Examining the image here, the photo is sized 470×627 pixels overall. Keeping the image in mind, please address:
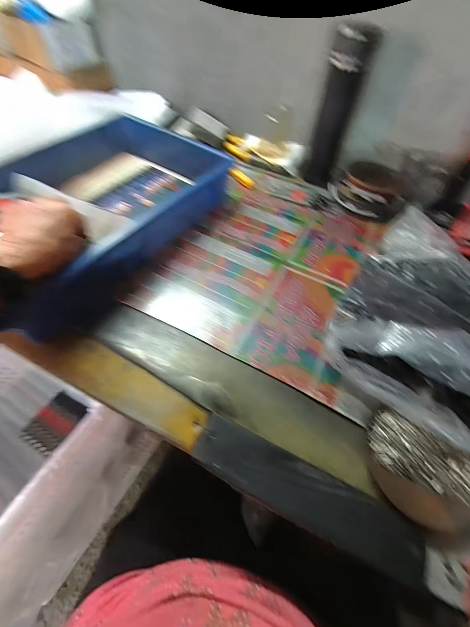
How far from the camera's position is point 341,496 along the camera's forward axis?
252 millimetres

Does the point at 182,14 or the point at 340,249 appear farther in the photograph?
the point at 182,14

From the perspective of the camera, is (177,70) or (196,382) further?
(177,70)

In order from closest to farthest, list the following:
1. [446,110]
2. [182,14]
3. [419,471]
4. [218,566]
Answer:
[419,471] → [218,566] → [446,110] → [182,14]

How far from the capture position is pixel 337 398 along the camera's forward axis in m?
0.31

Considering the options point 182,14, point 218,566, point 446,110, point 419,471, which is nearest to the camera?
point 419,471

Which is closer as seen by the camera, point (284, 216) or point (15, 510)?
point (15, 510)

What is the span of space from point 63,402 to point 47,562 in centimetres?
28.6

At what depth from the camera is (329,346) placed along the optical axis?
31.5cm

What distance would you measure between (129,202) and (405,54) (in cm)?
50.6

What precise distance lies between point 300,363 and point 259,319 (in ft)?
0.27

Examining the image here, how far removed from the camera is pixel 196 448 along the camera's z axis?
0.27 m

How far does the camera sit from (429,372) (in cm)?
31.2

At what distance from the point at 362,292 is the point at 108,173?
1.731 ft

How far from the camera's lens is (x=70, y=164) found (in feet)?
1.65

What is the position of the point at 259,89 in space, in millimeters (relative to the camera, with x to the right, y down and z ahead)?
(52, -478, 558)

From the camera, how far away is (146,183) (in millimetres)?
521

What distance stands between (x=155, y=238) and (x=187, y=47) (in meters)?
0.50

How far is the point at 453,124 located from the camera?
436 mm

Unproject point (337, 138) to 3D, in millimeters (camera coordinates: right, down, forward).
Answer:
(197, -336, 502)

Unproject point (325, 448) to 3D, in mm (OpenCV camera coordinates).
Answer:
(97, 144, 280)

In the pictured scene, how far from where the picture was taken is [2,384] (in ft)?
1.98

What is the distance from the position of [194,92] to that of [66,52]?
28.8 cm
